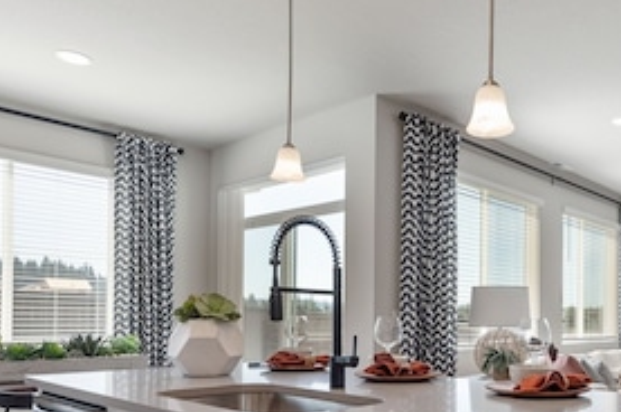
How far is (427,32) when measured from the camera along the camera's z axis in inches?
132

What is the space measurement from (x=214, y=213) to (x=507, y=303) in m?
2.99

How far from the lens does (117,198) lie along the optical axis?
5.35m

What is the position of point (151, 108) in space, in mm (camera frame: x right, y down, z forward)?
(-1085, -657, 5003)

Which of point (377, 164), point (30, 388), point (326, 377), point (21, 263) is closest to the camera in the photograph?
point (326, 377)

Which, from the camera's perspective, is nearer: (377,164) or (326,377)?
(326,377)

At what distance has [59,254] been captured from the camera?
5181 millimetres

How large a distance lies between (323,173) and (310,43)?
4.62 feet

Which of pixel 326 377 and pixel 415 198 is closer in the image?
pixel 326 377

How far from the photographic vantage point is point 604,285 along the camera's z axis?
21.8ft

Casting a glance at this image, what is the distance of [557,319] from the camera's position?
18.5 ft

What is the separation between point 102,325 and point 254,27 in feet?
9.66

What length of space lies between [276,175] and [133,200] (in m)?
2.62

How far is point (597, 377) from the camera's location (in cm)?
489

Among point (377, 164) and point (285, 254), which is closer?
point (377, 164)

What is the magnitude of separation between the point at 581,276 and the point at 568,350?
3.06ft

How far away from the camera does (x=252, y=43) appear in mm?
3725

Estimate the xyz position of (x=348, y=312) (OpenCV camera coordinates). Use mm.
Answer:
(287, 773, 4277)

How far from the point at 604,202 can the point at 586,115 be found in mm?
2732

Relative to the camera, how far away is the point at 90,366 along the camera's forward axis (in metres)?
3.88

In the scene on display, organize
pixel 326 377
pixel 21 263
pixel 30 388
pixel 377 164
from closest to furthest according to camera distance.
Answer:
pixel 326 377, pixel 30 388, pixel 377 164, pixel 21 263

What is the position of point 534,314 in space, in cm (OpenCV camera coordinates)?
(212, 101, 527)

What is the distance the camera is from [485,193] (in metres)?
5.29
